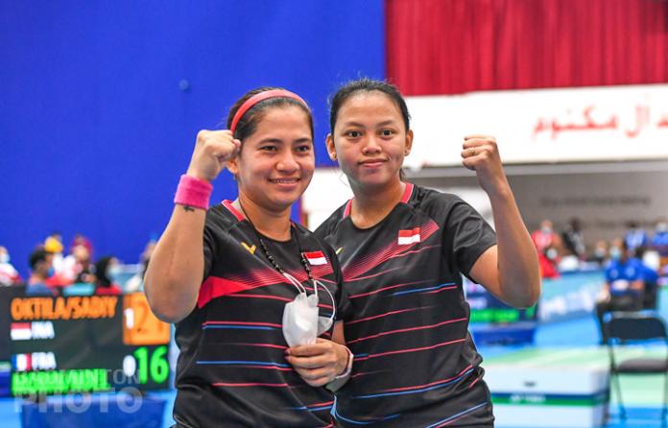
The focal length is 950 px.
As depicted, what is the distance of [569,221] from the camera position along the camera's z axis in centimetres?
2559

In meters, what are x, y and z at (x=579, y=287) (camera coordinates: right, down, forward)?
(3.93, 1.18, 15.19)

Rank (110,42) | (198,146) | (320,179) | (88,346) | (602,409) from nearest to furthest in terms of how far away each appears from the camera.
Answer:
(198,146) < (88,346) < (602,409) < (320,179) < (110,42)

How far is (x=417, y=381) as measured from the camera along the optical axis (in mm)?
2330

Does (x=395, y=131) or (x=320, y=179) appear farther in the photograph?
(x=320, y=179)

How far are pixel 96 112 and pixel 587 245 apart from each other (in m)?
13.4

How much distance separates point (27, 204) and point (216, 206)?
2034 cm

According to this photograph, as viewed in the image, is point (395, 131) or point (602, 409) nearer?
point (395, 131)

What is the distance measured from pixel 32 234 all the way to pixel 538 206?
42.8 ft

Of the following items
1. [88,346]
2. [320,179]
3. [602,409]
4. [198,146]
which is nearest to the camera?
[198,146]

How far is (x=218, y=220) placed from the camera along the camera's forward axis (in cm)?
206

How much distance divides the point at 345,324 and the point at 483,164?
574 millimetres

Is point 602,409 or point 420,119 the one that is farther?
point 420,119

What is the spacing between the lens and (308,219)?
15773 millimetres

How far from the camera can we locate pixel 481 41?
68.6 ft

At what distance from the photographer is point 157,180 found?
20516mm

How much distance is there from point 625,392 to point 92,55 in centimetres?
1503

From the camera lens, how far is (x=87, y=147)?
2100cm

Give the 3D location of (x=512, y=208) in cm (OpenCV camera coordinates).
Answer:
(41, -1, 216)

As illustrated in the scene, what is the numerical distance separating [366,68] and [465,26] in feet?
9.76

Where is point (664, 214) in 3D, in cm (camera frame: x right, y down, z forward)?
(870, 1, 2492)

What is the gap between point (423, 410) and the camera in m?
2.32

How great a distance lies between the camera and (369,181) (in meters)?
2.48
